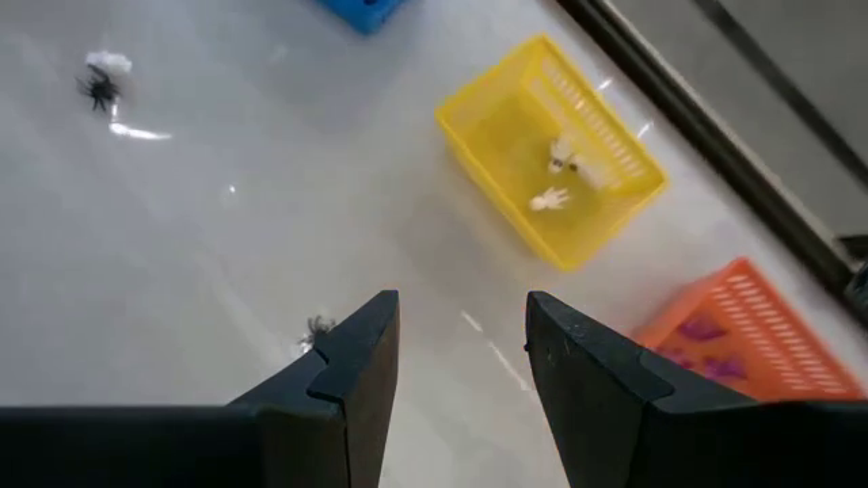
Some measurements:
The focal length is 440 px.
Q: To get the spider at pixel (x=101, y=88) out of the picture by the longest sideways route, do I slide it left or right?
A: Right.
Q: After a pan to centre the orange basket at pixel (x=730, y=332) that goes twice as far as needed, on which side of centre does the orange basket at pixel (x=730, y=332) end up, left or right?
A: Left.
